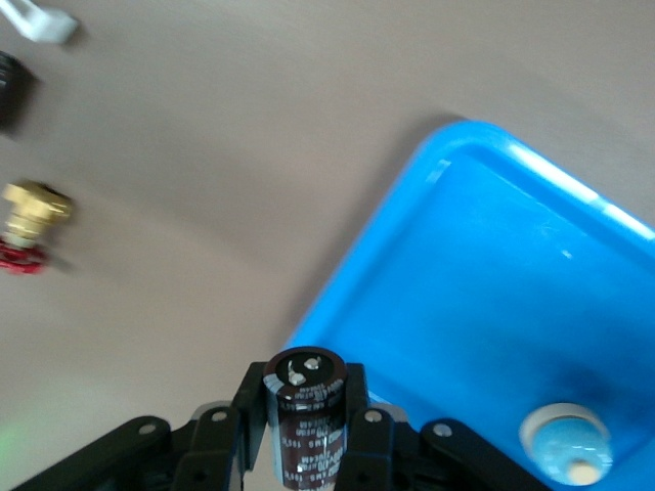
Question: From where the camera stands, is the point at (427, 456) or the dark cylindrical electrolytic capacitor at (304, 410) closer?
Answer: The point at (427, 456).

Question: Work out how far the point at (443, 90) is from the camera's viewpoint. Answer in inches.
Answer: ~10.6 inches.

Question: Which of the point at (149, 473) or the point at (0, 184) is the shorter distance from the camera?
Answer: The point at (149, 473).

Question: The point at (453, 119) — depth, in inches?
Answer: ~10.8 inches.

